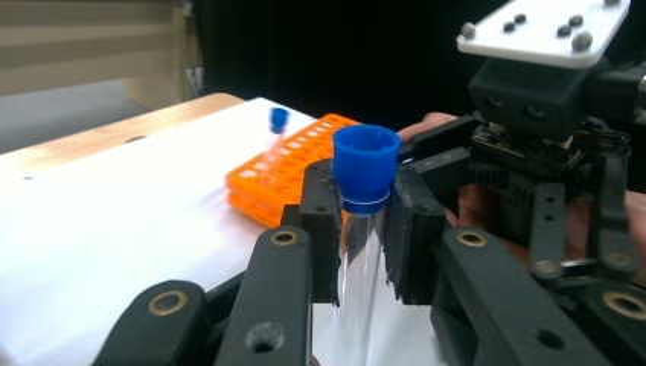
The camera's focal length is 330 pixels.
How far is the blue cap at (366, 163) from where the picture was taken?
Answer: around 4 in
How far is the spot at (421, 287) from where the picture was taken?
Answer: around 3 in
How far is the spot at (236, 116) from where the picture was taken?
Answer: around 22 in
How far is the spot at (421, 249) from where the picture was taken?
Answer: around 3 in
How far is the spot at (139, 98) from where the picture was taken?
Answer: around 78 in
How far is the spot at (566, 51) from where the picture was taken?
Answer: around 5 in
